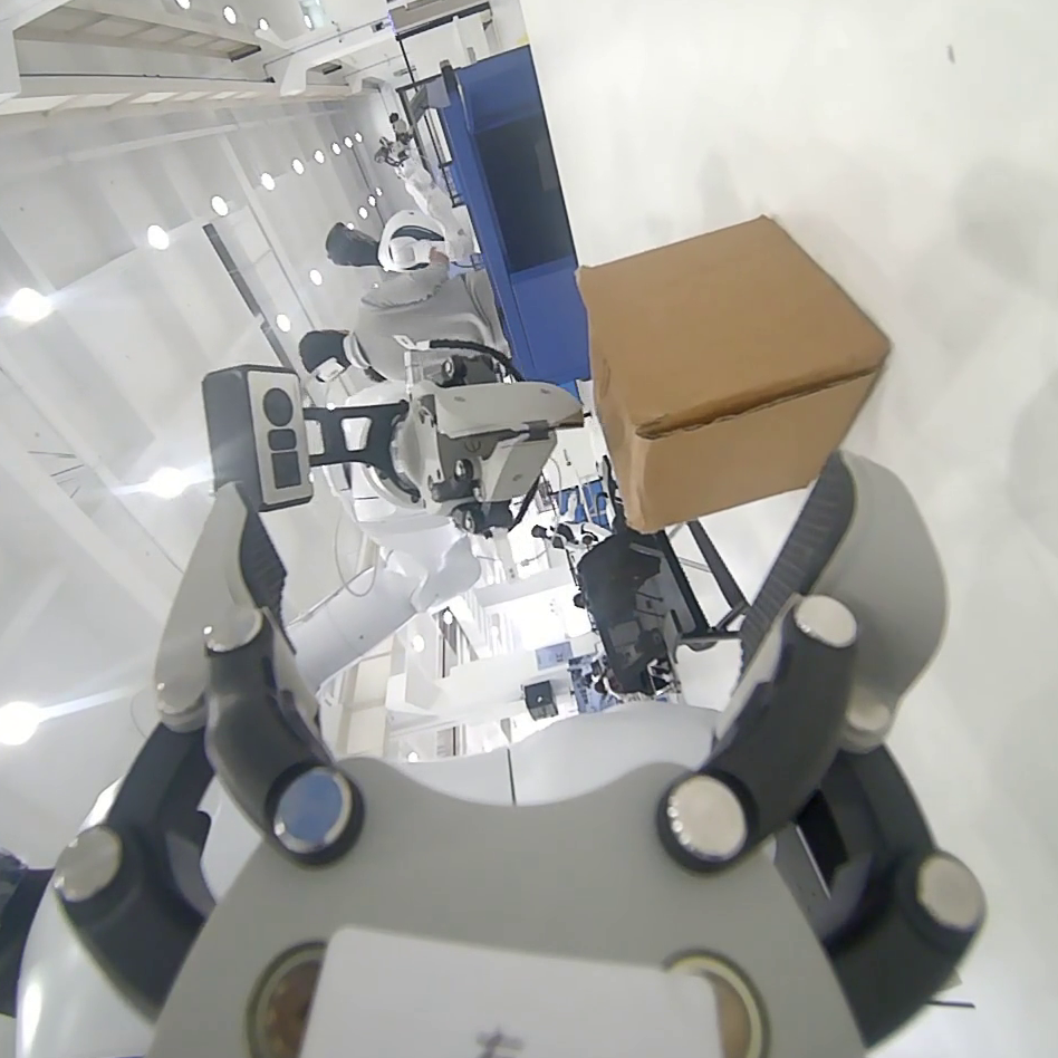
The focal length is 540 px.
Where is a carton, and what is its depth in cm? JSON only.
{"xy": [736, 364], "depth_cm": 16.9}
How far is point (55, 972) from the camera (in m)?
0.35
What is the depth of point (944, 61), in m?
0.11
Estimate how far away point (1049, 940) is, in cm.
14.8
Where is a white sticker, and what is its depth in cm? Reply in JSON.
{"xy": [393, 998], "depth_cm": 4.3}
